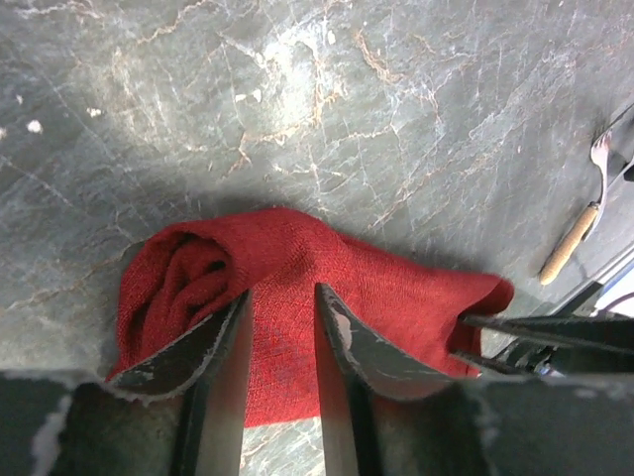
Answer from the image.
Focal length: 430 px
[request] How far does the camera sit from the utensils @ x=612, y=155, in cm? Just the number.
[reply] 37.0
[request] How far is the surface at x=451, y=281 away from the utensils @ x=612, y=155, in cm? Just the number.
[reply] 23.0
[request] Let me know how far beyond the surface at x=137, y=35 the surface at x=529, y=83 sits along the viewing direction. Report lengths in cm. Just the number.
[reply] 13.1
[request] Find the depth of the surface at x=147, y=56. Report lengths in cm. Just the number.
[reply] 10.3
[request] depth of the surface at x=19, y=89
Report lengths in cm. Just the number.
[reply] 8.8
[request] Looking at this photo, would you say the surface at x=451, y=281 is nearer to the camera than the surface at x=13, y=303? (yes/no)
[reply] no
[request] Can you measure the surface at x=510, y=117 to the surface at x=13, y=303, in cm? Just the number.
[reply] 23.7
